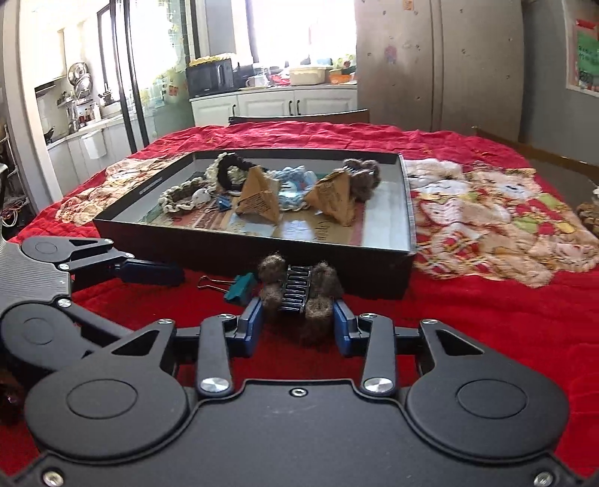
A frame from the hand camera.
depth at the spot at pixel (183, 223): 291 millimeters
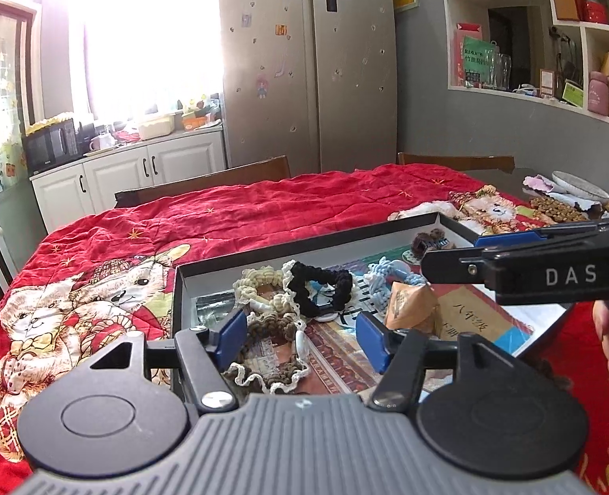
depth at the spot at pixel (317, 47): 1162 millimeters
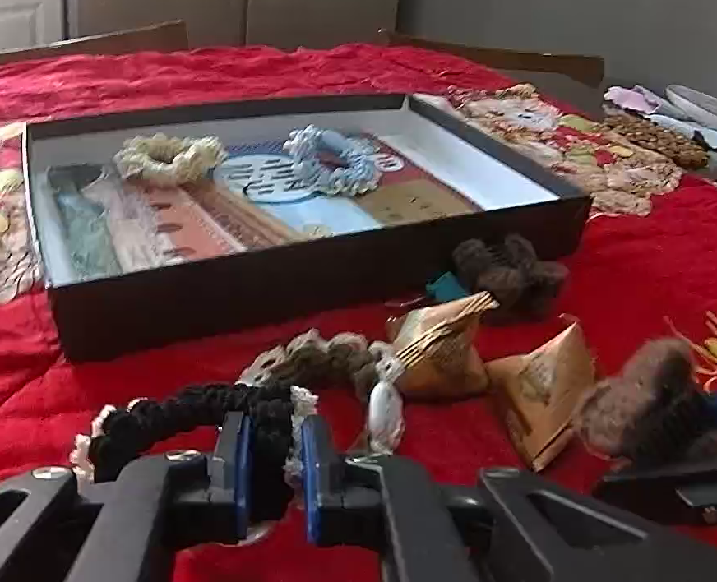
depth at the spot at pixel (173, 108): 415 millimeters
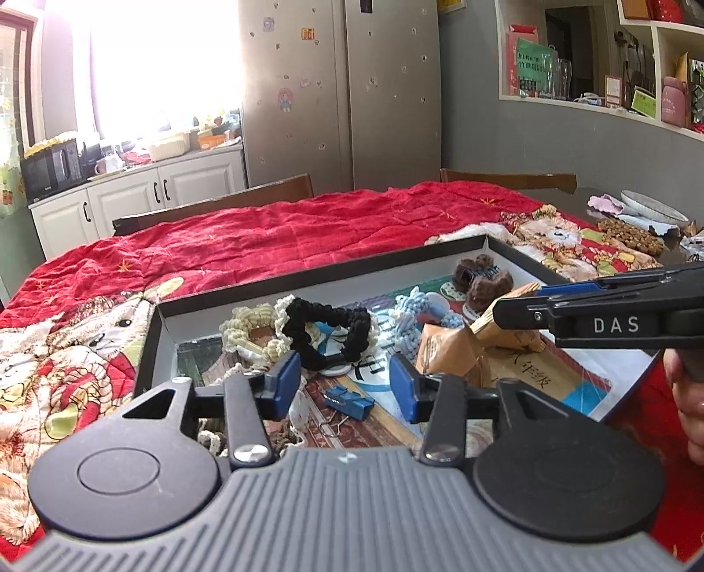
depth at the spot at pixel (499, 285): 240 millimeters
